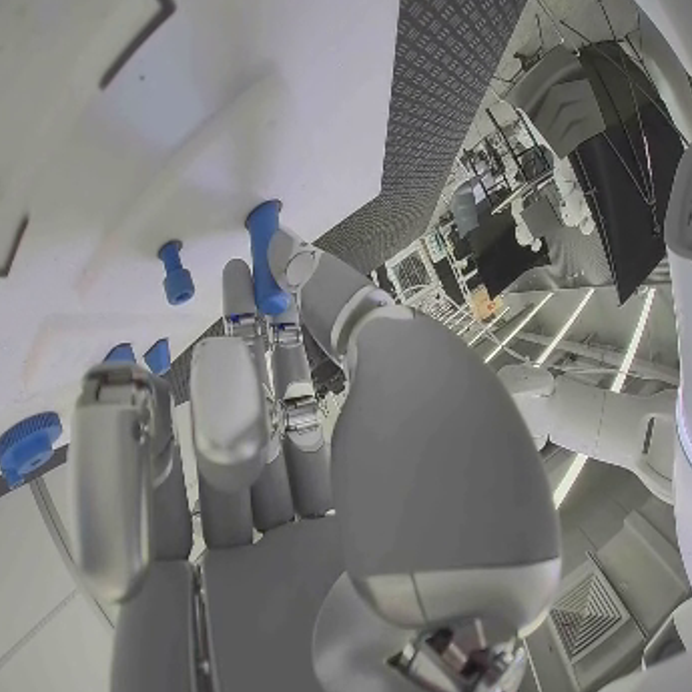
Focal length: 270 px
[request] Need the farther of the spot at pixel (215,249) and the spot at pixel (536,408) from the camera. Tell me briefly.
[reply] The more distant is the spot at pixel (536,408).
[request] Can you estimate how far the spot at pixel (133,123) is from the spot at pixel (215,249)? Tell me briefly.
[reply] approx 8.4cm
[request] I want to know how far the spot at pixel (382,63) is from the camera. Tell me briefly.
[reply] Close to 9.2cm.
